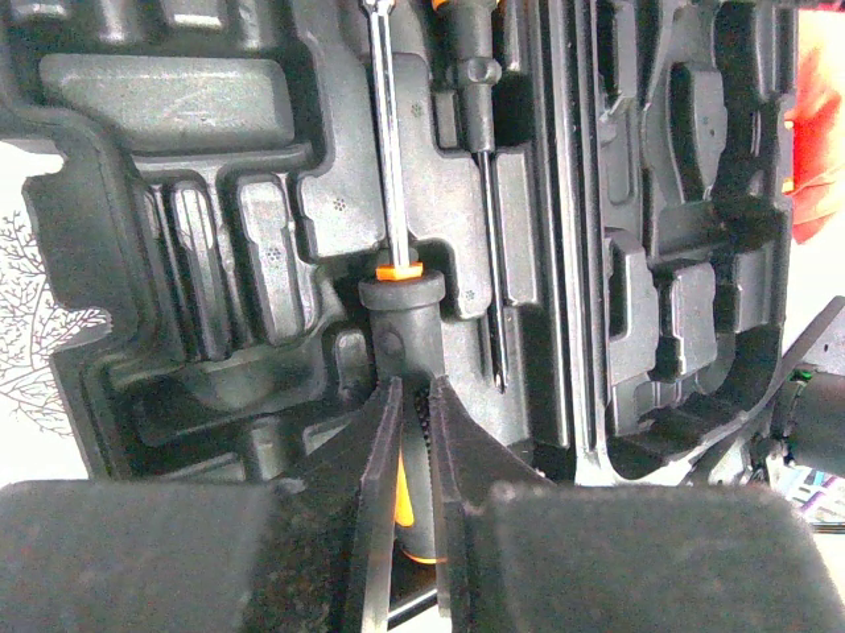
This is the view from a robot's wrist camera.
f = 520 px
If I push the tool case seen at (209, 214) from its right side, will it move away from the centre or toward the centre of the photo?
away from the centre

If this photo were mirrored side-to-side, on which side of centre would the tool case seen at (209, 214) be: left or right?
right

